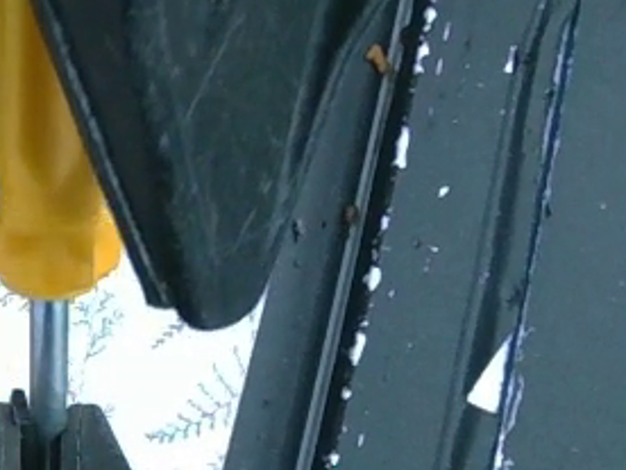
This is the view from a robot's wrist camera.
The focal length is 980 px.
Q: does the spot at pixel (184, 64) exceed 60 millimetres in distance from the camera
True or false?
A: True
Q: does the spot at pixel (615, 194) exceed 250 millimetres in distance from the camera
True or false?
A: True
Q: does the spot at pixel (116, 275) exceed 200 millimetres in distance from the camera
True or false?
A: True
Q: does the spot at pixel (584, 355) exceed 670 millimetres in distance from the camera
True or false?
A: False
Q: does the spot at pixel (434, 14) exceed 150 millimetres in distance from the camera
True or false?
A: True
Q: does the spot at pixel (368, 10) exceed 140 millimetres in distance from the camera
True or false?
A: False
